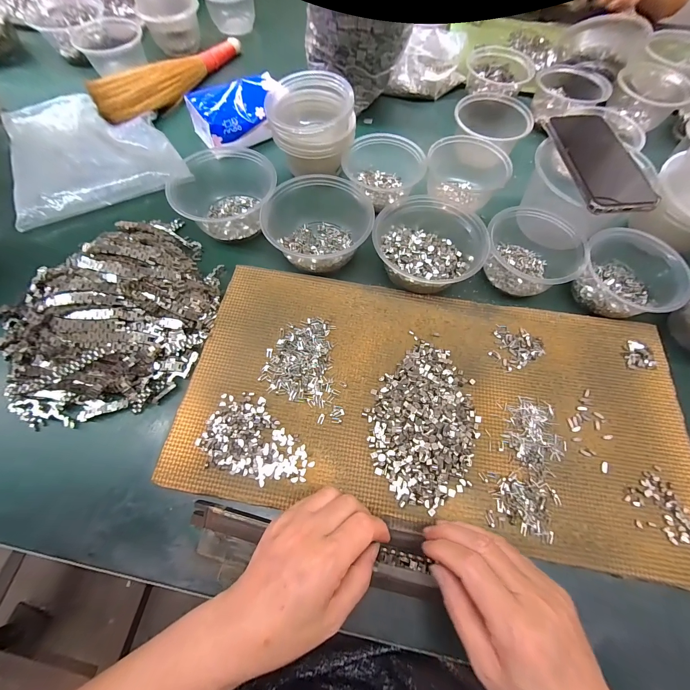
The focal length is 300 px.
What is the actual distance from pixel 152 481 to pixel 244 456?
0.09m

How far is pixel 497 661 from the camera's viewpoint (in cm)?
18.9

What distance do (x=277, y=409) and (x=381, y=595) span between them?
7.46 inches

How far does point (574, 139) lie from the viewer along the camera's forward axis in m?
0.53

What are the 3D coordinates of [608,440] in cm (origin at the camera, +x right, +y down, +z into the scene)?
(27.1, 9.8, 30.9)

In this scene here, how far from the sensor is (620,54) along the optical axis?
0.49 meters

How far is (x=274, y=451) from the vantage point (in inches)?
11.73

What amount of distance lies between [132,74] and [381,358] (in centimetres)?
61.3

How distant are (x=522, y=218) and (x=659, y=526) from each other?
1.279 feet

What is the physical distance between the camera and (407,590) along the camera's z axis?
253 mm

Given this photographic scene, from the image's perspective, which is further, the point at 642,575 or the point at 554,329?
the point at 554,329

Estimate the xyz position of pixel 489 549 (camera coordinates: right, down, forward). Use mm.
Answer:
(104, 147, 216)

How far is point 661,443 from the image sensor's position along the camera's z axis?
310 millimetres

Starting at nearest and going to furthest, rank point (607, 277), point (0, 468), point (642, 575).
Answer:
point (642, 575), point (0, 468), point (607, 277)

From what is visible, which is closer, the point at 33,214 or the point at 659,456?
the point at 659,456

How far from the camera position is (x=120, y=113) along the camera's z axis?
47.1cm

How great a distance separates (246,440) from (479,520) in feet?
0.77

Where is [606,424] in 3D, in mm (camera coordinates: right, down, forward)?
(274, 84, 316)

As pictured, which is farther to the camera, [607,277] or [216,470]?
[607,277]

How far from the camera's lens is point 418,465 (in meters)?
0.29

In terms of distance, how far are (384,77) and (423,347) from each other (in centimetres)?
48.0

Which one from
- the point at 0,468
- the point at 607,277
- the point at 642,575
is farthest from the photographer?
the point at 607,277

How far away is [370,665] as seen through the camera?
266mm
